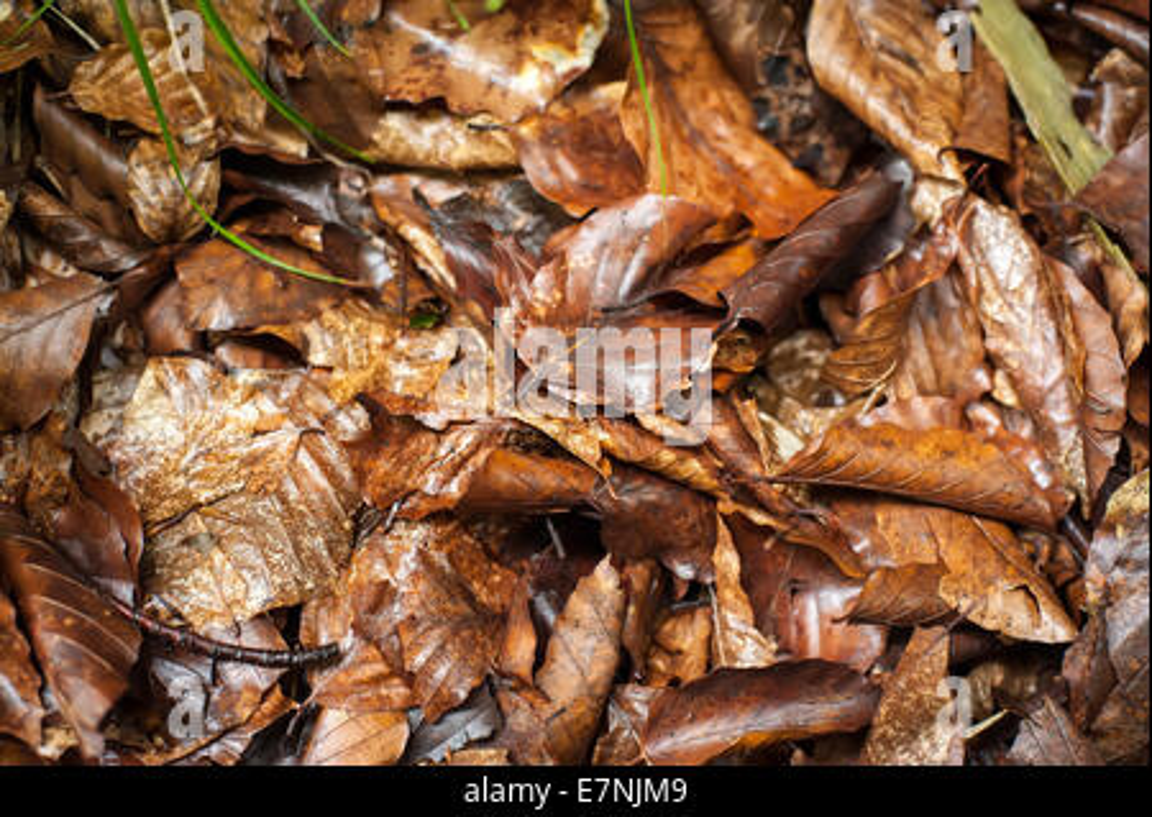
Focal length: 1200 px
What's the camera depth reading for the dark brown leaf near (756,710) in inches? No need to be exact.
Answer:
11 inches, roughly.
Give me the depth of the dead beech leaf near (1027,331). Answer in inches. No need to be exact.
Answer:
13 inches from the camera.
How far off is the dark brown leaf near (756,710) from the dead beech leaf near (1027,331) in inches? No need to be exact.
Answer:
Roughly 5 inches.
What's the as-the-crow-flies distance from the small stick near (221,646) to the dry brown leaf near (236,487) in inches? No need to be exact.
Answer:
About 2 inches.
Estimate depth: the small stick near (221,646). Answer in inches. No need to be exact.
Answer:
About 12 inches.
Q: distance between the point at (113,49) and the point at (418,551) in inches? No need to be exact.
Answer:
6 inches
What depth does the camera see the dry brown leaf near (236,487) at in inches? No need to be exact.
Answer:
Maybe 13 inches.
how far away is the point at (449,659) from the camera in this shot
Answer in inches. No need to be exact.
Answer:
I'd estimate 12 inches.
